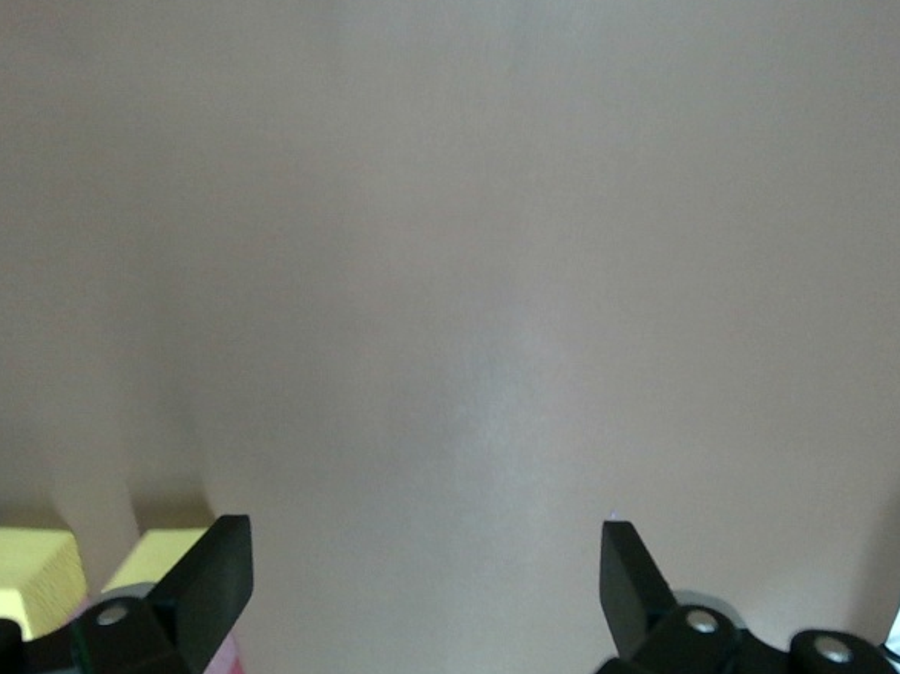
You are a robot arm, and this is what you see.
How far must the jaws travel forward to reach the level of the yellow block at 25,572?
24.1 centimetres

Identify whether the yellow block at 25,572 is left or right of the gripper in the image.
Left

Vertical misalignment, gripper frame, to the yellow block at 25,572: how much and which way?
Down: 13.3 centimetres

